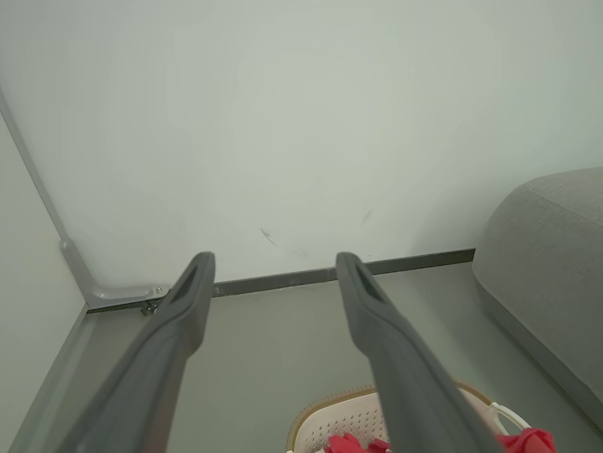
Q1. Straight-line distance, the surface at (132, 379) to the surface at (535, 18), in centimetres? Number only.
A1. 96.1

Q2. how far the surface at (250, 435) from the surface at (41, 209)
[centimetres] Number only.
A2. 68.0

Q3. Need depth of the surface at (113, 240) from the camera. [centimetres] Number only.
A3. 76.5

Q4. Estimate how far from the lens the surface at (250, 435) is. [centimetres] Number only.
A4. 54.1

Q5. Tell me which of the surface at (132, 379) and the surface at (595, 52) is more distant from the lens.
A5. surface at (595, 52)

